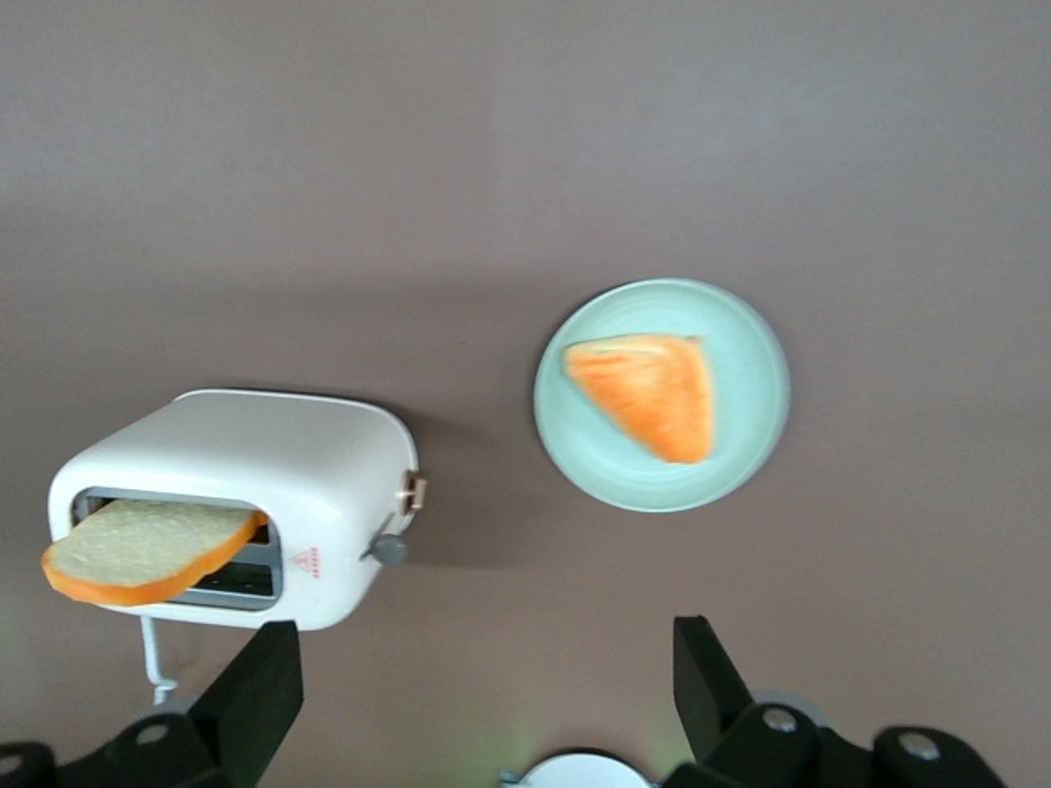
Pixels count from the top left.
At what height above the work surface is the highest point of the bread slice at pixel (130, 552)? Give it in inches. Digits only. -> 8.8
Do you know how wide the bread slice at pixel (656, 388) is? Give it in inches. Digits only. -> 4.0
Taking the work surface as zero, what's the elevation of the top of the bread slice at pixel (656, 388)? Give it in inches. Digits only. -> 1.5
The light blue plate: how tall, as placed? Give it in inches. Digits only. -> 0.7
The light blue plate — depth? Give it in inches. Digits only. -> 20.3
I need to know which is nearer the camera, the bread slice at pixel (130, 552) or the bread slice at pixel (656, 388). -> bread slice at pixel (130, 552)
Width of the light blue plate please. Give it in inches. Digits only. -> 8.2
